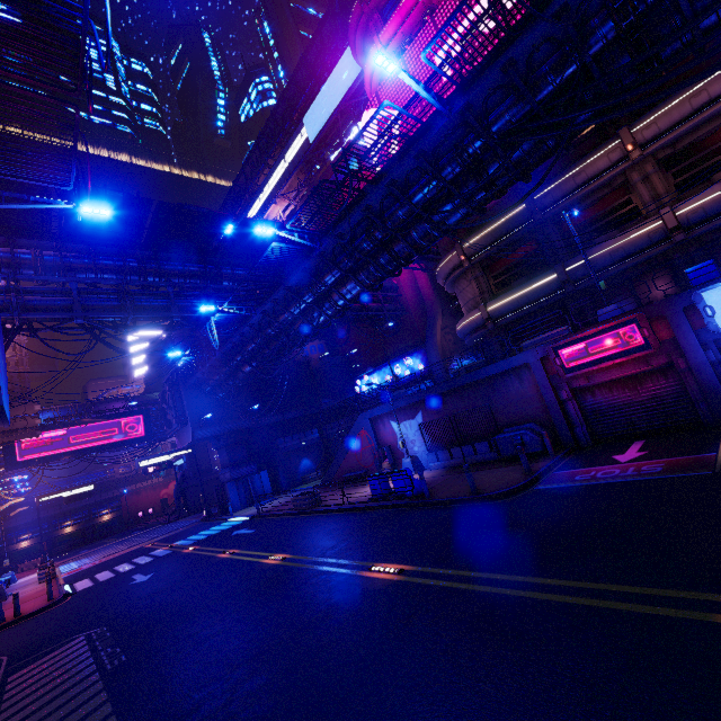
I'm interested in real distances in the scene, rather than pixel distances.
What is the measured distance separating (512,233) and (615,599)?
70.3ft

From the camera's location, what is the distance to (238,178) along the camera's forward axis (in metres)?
57.1

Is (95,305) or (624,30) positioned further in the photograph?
(95,305)

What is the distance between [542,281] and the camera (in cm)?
2131

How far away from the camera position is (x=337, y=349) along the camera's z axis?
49719mm

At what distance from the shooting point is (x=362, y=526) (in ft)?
47.5

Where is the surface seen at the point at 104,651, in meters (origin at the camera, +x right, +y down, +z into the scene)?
(-7.05, 8.02, 9.92)

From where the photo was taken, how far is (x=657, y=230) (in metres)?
17.3

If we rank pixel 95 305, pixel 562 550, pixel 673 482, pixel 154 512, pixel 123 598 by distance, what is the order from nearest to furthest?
pixel 562 550 → pixel 673 482 → pixel 123 598 → pixel 95 305 → pixel 154 512

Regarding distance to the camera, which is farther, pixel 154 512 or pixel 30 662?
pixel 154 512

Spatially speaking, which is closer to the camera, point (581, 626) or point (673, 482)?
point (581, 626)

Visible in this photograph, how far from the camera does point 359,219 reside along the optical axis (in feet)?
52.1

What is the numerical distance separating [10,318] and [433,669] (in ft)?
79.0

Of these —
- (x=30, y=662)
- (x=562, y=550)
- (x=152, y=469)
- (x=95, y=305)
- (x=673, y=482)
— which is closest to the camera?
(x=562, y=550)

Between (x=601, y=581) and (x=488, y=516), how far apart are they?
505 cm

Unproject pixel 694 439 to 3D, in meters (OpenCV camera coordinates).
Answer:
(11.23, 2.67, 12.12)

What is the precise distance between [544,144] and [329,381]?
34.8 metres

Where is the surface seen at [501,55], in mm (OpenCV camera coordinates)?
(4069, -8770, 10375)

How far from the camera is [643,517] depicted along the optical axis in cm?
784

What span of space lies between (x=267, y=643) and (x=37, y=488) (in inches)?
2740

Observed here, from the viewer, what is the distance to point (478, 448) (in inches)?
757

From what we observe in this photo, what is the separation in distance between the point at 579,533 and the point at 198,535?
2648 cm

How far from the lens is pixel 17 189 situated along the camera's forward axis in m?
17.2
